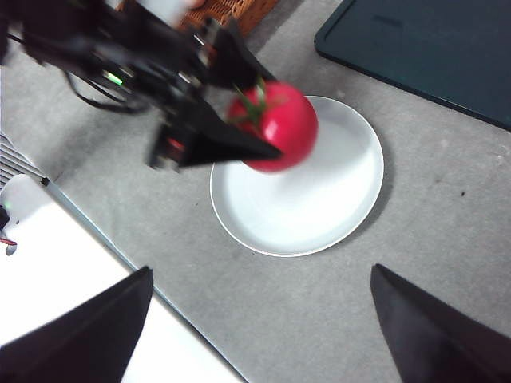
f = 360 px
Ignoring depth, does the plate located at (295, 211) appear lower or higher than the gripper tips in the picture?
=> higher
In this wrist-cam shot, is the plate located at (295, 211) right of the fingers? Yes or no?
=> yes
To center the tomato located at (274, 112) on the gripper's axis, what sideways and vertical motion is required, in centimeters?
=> right by 0.9 cm, up by 2.7 cm
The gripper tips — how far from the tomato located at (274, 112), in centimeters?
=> approx. 18.7 cm
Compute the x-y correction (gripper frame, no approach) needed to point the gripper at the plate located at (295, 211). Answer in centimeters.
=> right by 3.5 cm, down by 8.4 cm
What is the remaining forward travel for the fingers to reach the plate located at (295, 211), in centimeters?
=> approx. 23.7 cm
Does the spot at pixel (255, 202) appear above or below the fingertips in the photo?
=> above
